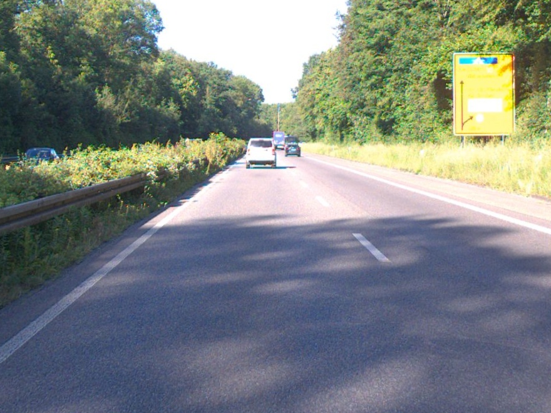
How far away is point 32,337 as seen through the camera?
810 cm

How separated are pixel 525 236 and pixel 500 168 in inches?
794

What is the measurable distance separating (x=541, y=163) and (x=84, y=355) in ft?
83.7

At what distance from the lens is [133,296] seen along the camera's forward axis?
1026cm

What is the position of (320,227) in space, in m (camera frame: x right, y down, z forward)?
(0.83, 0.37, 18.90)

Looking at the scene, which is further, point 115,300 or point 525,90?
point 525,90

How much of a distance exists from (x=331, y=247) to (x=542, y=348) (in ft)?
24.9

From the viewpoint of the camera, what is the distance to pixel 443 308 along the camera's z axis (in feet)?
31.9

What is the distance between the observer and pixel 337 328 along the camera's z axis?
8.58 meters

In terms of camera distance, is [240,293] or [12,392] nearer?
[12,392]

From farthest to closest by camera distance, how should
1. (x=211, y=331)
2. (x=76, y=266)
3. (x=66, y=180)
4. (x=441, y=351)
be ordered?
(x=66, y=180)
(x=76, y=266)
(x=211, y=331)
(x=441, y=351)

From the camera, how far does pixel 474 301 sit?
33.2ft

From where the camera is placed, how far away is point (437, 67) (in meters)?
61.1

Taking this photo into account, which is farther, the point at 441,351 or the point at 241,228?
the point at 241,228

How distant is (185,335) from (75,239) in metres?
6.42

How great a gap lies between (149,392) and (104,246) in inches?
348

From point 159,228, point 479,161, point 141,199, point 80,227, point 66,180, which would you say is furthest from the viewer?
point 479,161

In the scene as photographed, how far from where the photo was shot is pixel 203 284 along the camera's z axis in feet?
37.0

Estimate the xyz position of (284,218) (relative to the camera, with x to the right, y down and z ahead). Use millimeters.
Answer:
(192, 237, 21056)

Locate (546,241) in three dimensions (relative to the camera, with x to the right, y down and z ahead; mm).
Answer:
(4455, 539, 16632)

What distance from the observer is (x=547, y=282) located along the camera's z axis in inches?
455

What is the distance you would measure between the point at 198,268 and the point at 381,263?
2.44 meters

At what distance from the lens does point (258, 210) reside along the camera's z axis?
23.6 m
